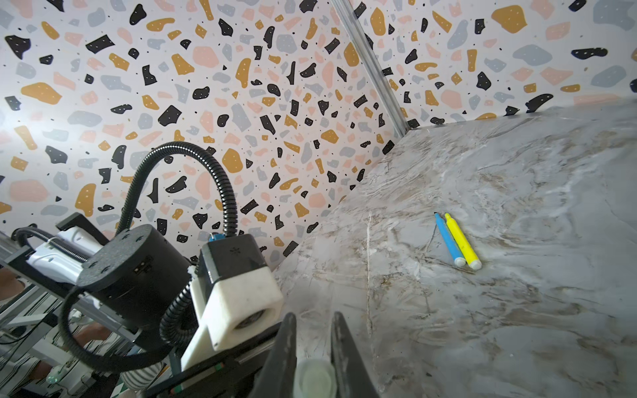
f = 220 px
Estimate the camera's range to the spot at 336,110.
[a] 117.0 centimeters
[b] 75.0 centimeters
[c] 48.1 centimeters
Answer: b
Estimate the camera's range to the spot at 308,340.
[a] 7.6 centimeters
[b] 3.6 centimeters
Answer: a
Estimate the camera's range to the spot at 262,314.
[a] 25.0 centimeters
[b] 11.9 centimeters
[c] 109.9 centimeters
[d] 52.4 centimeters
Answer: b
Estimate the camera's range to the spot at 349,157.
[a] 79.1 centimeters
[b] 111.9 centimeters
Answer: a
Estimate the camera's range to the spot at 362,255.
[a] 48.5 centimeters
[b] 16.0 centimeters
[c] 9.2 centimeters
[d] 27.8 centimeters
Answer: a
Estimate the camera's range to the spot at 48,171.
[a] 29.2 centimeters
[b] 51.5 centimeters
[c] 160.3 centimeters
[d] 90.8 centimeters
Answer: b
